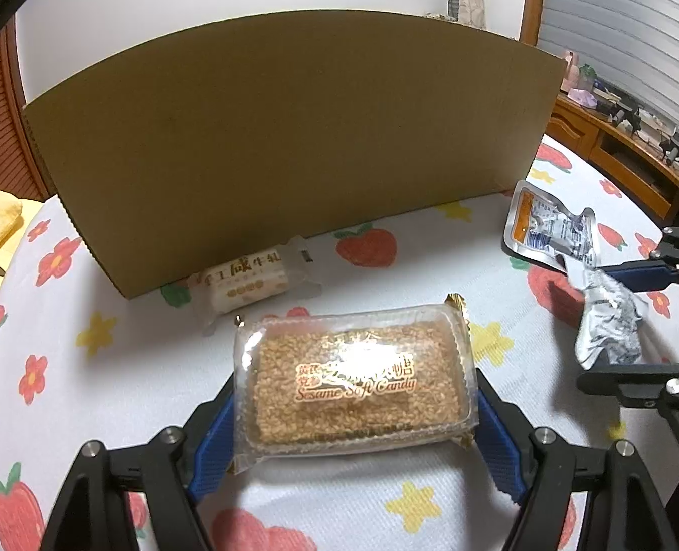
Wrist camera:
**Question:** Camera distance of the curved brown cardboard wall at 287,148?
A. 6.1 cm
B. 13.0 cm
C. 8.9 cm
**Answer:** B

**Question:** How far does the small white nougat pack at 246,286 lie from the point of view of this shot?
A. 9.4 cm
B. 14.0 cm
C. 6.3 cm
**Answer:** B

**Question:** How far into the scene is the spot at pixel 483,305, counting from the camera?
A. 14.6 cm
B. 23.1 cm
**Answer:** A

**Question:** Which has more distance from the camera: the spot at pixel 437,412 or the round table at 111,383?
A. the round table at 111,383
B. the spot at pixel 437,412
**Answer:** A

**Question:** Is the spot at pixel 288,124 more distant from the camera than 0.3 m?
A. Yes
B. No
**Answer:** B

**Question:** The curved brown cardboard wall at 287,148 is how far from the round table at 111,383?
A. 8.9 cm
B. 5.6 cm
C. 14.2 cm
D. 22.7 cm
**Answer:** C

